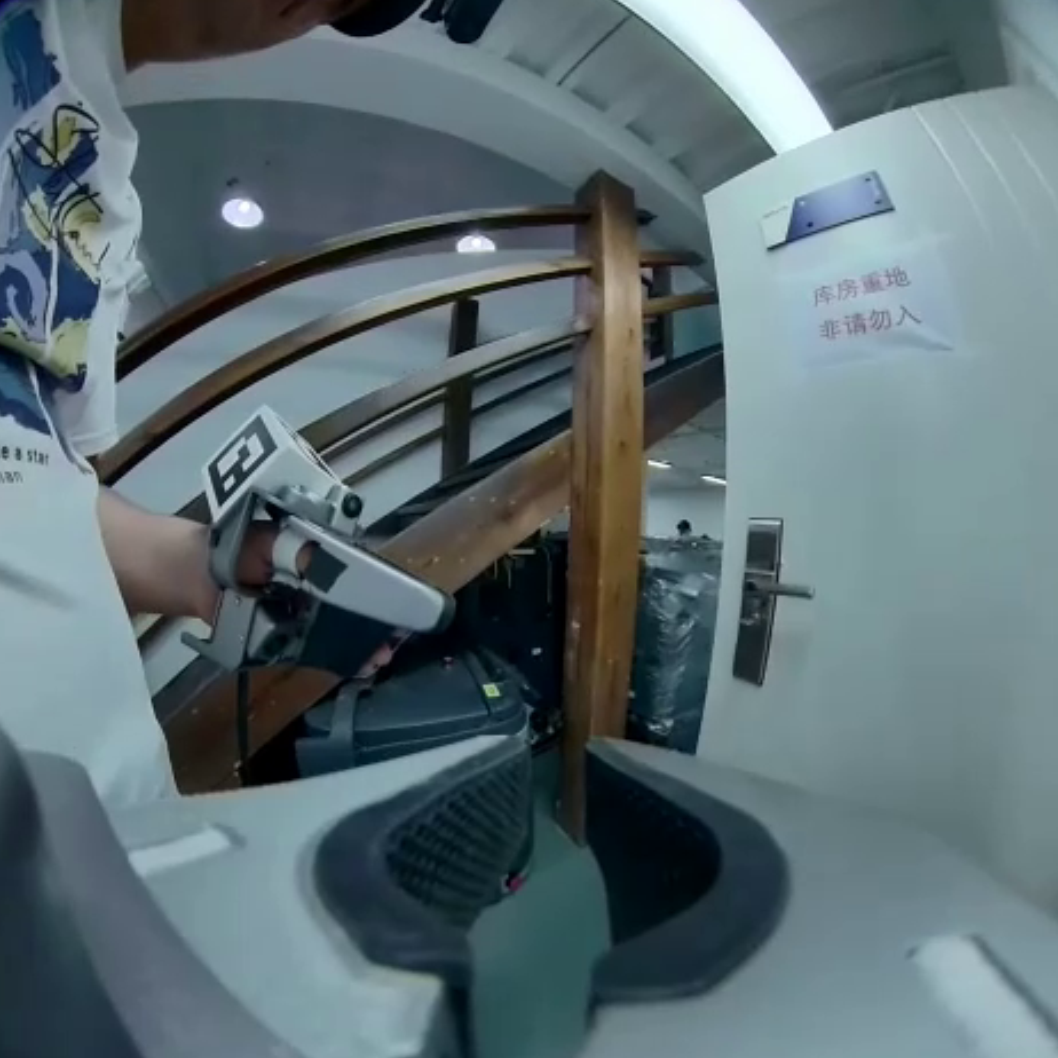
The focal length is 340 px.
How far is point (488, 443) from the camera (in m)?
2.001
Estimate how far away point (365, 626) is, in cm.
18.3
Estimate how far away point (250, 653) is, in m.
0.161
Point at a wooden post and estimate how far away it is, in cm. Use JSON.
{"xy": [608, 459], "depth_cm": 85.0}
